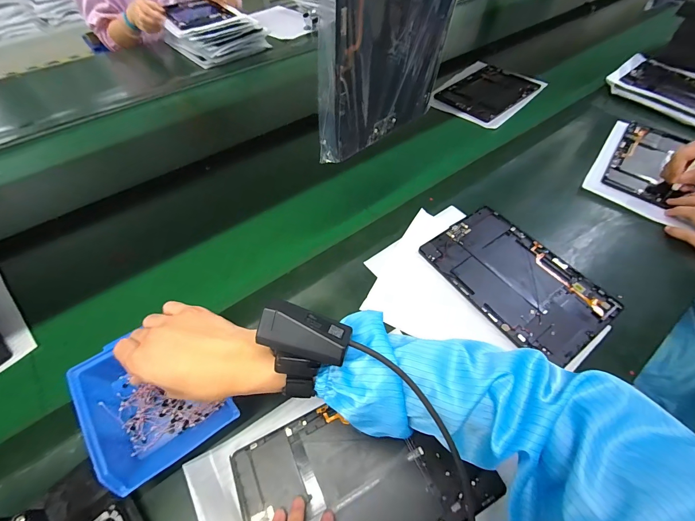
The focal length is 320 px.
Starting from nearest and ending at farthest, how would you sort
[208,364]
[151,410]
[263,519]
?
[208,364]
[263,519]
[151,410]

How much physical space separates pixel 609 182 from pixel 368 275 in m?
0.493

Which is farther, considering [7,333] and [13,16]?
[13,16]

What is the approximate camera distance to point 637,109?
0.722 m

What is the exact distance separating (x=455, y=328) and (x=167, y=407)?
35.7 centimetres

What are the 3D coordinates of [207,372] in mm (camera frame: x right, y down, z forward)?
(-114, 92, 263)

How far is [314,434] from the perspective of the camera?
34.6 cm

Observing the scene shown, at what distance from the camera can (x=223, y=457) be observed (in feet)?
1.115

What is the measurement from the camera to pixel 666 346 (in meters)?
0.588

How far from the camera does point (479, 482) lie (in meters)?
0.321

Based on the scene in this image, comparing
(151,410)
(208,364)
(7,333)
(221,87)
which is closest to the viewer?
(208,364)

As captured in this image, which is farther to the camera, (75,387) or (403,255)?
(403,255)

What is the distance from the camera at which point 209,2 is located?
39.03 inches

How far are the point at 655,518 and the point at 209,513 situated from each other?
0.339m

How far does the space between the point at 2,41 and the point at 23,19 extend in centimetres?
17.5

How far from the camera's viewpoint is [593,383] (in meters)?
0.222

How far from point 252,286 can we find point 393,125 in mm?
308

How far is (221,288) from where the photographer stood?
489mm

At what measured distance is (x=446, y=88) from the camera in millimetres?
803

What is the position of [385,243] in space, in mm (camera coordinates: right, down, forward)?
(59, -27, 502)

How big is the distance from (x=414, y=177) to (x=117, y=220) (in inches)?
20.78

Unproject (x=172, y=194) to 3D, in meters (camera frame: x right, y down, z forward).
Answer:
(-0.322, -0.121, 0.595)

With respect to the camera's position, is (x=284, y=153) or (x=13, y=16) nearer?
(x=284, y=153)
